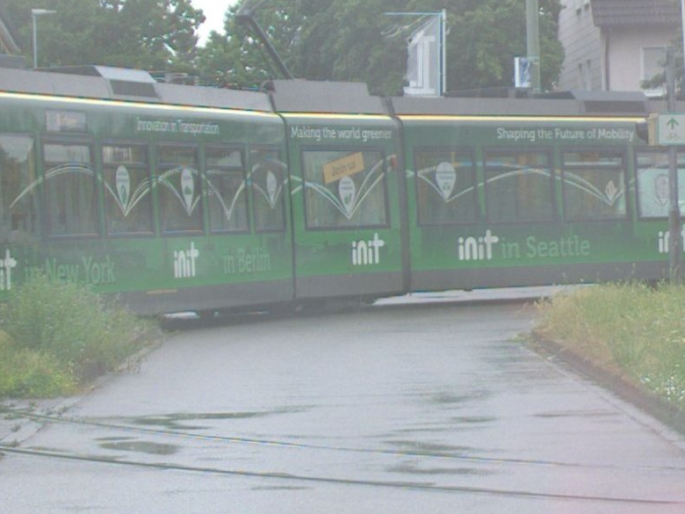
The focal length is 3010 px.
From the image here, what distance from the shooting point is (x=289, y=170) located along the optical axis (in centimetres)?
4268

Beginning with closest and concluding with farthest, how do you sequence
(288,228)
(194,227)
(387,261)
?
(194,227)
(288,228)
(387,261)

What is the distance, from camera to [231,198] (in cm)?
4056

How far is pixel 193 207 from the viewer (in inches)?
1551

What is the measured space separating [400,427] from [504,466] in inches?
127

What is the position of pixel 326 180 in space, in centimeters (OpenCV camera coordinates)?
(-24, -112, 4430)

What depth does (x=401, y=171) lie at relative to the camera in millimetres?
46064

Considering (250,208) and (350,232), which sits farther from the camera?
(350,232)

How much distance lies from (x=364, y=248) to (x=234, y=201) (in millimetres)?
4567

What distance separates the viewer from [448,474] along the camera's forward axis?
54.3 feet

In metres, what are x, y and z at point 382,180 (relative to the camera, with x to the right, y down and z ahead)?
(0.61, -1.15, 45.58)

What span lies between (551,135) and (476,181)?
75.4 inches

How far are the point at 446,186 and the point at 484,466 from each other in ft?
97.5

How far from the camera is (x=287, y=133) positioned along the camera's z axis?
42.9 meters

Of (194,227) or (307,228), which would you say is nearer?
(194,227)

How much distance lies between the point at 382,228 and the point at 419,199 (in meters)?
1.37

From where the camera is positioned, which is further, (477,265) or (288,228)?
(477,265)

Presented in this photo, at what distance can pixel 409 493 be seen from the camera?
15.6 meters

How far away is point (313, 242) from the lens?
43.6 metres

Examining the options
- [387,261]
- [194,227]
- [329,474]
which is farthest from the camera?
[387,261]

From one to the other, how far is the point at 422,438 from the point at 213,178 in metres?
21.0

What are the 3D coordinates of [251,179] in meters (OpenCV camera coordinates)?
(-1.25, -1.05, 41.27)

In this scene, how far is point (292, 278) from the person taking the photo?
4277 cm
